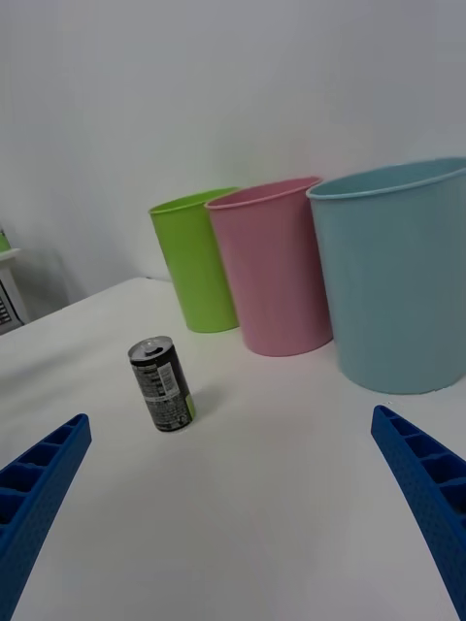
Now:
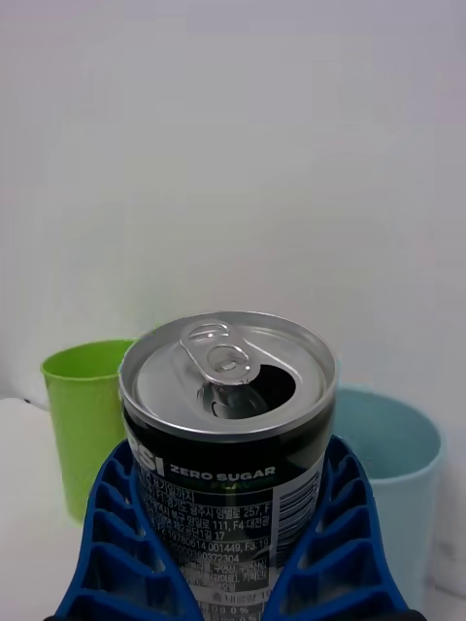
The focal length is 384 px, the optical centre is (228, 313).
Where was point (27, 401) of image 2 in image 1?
[149, 277]
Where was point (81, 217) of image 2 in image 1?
[159, 88]
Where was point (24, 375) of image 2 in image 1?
[143, 255]
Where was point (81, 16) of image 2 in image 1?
out of view
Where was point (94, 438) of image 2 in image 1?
[197, 257]
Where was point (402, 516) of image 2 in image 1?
[433, 217]
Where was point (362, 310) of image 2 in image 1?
[412, 80]
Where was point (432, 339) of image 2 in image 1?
out of view
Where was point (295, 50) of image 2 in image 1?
out of view
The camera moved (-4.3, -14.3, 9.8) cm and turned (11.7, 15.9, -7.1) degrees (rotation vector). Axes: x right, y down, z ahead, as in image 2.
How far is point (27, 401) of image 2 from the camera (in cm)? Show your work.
Same point in image 1: (149, 277)
Lens distortion: small
Without the rotation = (149, 277) rotated by (-11.7, -15.9, 7.1) degrees = (29, 339)
Disparity in y = 339 - 401 = -62 px
Pixels from centre = 339 - 313 = 26 px
Depth = (focal length * move down - pixels from centre * move ahead) / disparity = (384 * (-14.3) - 26 * 9.8) / (-62) = (-5491.2 - 254.8) / (-62) = -5746 / (-62) = 92.7 cm
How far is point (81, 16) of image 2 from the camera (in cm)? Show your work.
Same point in image 1: out of view, so can't triangulate
Depth ~ 53.7 cm
